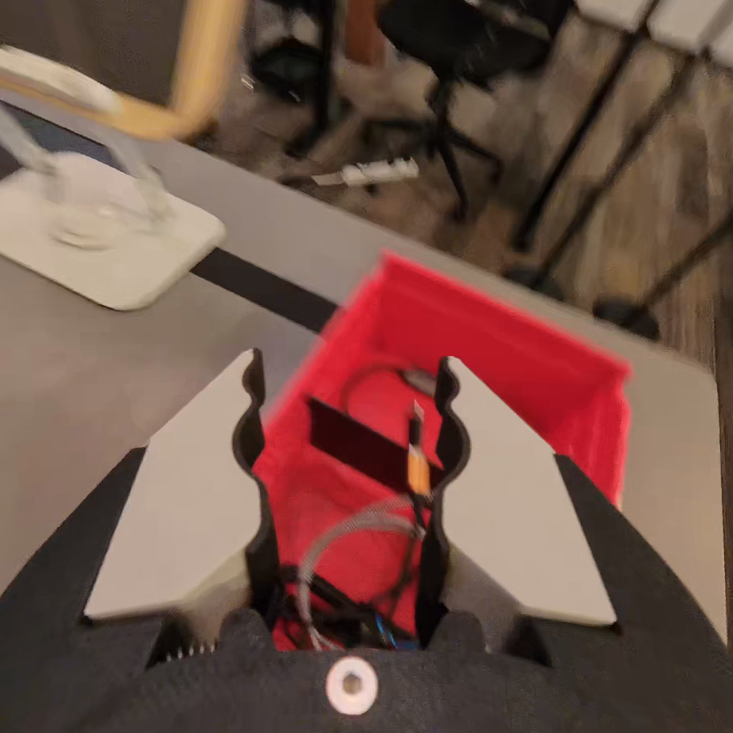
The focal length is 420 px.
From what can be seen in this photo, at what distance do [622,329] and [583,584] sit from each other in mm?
1775

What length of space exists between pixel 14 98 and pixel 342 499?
2.204 ft

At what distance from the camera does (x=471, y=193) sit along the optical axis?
1958 millimetres

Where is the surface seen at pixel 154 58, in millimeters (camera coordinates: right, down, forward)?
(-140, -199, 287)

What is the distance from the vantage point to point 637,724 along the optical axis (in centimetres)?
4.8

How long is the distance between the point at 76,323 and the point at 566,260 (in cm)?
183.2

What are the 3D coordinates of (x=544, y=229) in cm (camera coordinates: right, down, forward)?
(76.7, -57.7, 190.9)

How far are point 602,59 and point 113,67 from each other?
3.830 metres

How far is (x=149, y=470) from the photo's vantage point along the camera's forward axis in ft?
0.267

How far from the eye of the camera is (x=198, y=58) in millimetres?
286

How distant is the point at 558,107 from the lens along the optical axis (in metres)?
2.591

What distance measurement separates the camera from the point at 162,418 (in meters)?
0.344

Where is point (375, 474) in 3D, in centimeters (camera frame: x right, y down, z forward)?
(0.7, 8.7, 32.4)

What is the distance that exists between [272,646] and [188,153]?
62.5 centimetres

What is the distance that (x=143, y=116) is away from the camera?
0.295 m

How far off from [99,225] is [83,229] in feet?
0.051

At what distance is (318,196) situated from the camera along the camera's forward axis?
5.753 feet

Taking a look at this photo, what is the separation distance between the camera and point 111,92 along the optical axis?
291 mm
